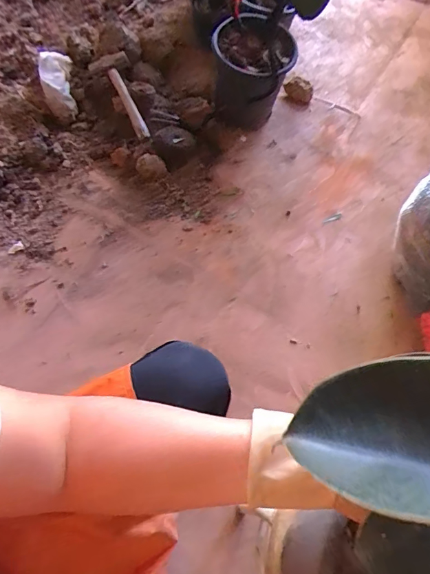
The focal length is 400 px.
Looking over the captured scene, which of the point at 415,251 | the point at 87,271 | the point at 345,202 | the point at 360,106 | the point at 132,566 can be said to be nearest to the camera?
the point at 132,566

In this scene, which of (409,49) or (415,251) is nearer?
(415,251)

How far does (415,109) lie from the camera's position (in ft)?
4.414

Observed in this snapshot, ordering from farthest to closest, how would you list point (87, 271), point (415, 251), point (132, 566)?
point (87, 271), point (415, 251), point (132, 566)

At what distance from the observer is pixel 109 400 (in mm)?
371

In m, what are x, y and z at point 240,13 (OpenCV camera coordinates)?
(0.070, -0.753, 1.106)

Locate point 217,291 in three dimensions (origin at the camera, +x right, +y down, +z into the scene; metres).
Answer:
(0.007, 0.011, 1.049)

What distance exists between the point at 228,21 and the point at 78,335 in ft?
3.136

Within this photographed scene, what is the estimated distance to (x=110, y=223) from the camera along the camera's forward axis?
114.7 cm

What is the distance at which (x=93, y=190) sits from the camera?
1.195 metres

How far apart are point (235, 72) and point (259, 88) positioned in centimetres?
7.8

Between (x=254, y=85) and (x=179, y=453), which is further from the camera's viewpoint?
(x=254, y=85)

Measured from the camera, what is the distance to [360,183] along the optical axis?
1211mm

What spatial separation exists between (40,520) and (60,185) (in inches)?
40.36

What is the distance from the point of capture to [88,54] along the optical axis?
4.263 ft

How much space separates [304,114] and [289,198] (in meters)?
0.345

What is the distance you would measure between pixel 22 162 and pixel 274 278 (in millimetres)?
835

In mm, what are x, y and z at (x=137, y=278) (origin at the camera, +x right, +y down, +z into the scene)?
(-199, -23, 1042)

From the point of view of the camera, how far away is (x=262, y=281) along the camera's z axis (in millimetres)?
1068

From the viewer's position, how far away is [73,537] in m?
0.385

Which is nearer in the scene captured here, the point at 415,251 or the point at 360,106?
the point at 415,251

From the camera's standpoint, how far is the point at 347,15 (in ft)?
4.927

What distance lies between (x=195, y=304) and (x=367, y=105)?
902 mm
